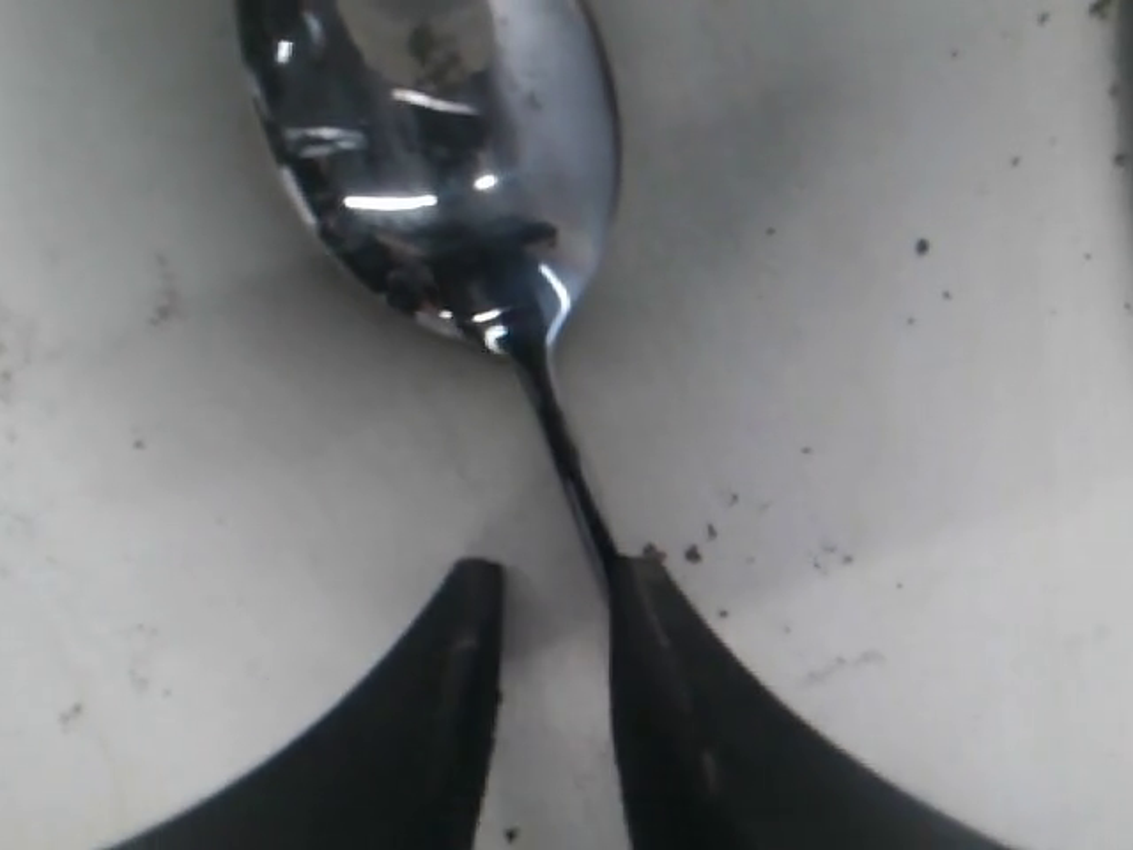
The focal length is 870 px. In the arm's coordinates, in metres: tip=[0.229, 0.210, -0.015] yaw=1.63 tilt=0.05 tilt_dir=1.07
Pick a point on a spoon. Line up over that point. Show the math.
Spoon: at (443, 131)
Going straight down, the gripper lands at: (560, 613)
Error right in the picture ≈ -0.014 m
Error up in the picture ≈ 0.065 m
Picture right, in the arm's axes = (cos(yaw), sin(yaw)) = (cos(1.63), sin(1.63)) = (-0.059, 0.998)
Picture up, in the arm's axes = (-sin(yaw), cos(yaw)) = (-0.998, -0.059)
Move = error right × picture right + error up × picture up = -0.014 × (-0.059, 0.998) + 0.065 × (-0.998, -0.059) = (-0.064, -0.018) m
Target = tip + move = (0.229, 0.210) + (-0.064, -0.018) = (0.165, 0.192) m
Distance to move = √((-0.064)² + (-0.018)²) = 0.066 m
Already lined up (within 0.02 m)? 0.066 ≥ 0.02, so no
